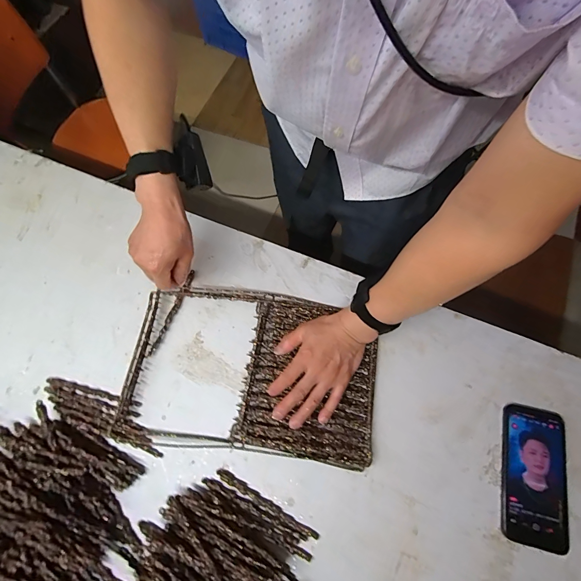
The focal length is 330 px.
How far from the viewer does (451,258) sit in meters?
0.29

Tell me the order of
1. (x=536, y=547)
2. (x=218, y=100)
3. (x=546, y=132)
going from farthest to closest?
(x=218, y=100) > (x=536, y=547) > (x=546, y=132)

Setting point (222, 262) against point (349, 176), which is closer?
point (349, 176)

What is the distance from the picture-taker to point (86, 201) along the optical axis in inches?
25.20

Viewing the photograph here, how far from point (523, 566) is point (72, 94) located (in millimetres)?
2188

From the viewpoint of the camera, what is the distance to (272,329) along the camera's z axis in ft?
1.64

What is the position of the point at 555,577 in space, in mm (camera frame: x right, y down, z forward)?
(326, 353, 400)

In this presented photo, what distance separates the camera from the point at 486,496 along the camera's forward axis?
0.44m

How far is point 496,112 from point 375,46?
9.15 inches

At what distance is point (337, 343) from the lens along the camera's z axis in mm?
458

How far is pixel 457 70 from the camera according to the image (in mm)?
226

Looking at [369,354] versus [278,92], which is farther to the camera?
[369,354]

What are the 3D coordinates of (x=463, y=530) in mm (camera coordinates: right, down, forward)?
(226, 313, 425)

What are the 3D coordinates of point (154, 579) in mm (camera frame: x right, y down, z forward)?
(-155, 329, 371)

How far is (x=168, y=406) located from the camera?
0.49m

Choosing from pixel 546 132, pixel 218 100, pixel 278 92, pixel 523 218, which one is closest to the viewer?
pixel 546 132

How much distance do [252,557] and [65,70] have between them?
201.0cm

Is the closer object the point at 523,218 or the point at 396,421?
the point at 523,218

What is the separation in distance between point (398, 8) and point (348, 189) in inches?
13.11

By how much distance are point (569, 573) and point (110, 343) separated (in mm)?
703

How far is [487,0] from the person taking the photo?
0.562 ft

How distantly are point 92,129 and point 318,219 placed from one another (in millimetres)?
912

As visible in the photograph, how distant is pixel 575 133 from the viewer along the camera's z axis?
0.19 meters
